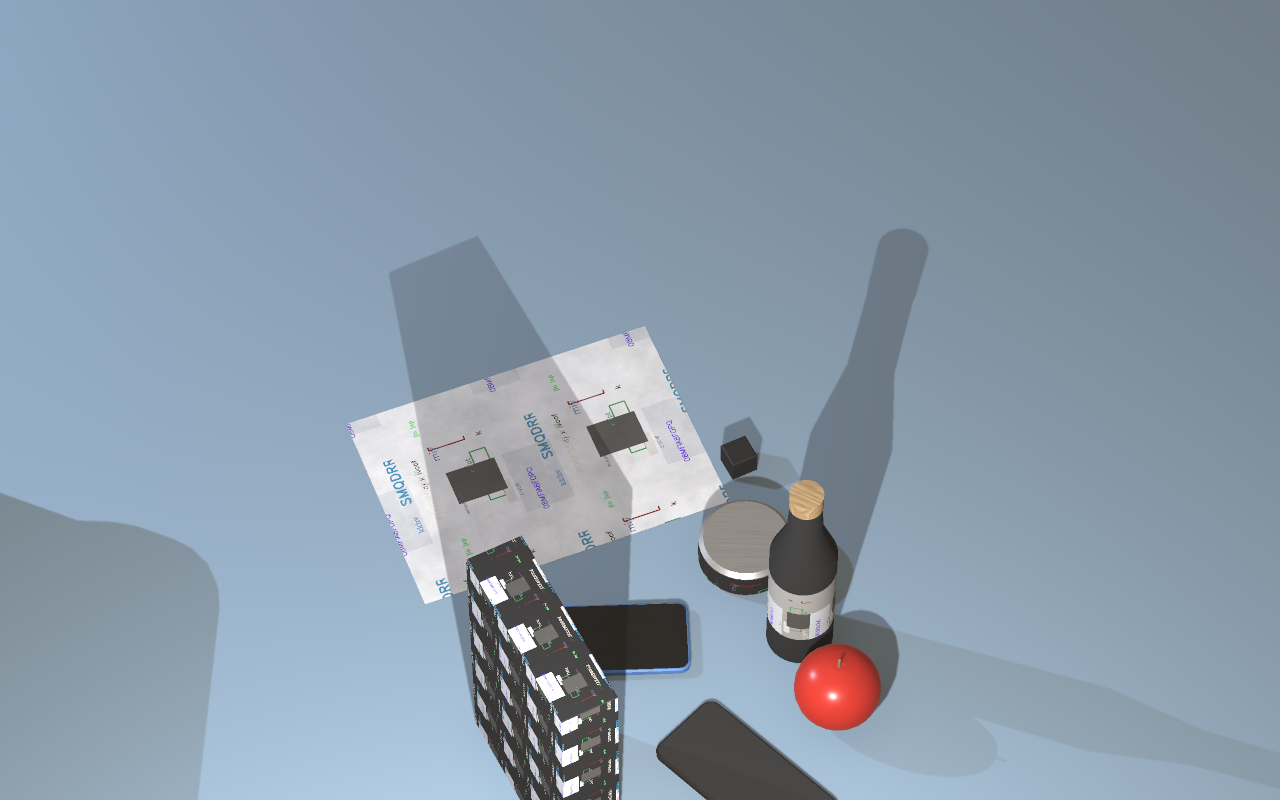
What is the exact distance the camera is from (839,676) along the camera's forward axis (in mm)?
4106

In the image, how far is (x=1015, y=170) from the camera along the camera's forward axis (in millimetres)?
4502

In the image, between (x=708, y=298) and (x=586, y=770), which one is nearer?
(x=586, y=770)

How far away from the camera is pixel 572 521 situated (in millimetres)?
4279

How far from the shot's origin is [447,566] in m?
4.252

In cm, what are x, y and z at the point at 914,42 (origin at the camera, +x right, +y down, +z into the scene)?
(26.8, -34.9, 458.9)

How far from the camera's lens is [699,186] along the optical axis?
4.492 m

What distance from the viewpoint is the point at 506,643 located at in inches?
154.32

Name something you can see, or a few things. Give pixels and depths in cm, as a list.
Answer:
- box [538, 683]: 386.9 cm

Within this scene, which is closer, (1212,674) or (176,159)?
(1212,674)

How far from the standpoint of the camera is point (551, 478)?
169.50 inches

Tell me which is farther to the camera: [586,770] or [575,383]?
[575,383]

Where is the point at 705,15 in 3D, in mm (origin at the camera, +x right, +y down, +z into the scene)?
(64, -377, 4608)

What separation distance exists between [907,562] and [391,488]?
47.6cm

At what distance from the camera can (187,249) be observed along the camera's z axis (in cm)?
445.1

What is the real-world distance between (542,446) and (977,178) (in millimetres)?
514

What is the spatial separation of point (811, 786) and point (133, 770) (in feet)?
1.956

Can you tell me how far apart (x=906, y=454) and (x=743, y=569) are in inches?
8.43
